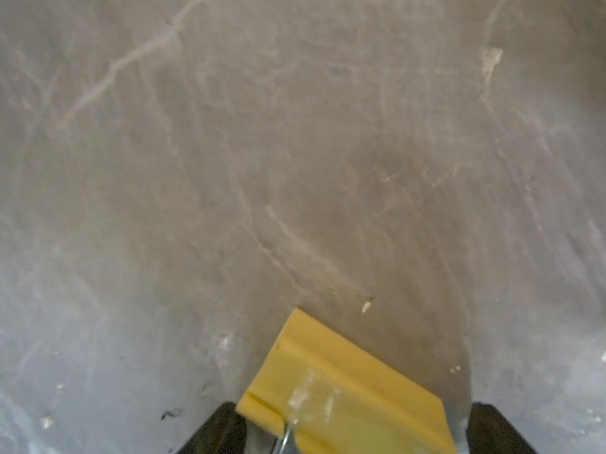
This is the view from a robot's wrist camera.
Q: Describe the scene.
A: A yellow object that looks like a binder clip sits at the bottom edge of the view, between two dark gripper fingertips. Beneath it is a greyish-brown surface with pale, marble-like veins and a few small specks. The rest of the surface is mostly bare.
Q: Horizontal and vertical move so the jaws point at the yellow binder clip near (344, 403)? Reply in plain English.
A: Translate 0.002 metres left and 0.013 metres up.
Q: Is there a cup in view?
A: No, there is no cup in view.
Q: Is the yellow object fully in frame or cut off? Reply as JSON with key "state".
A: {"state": "cut off"}
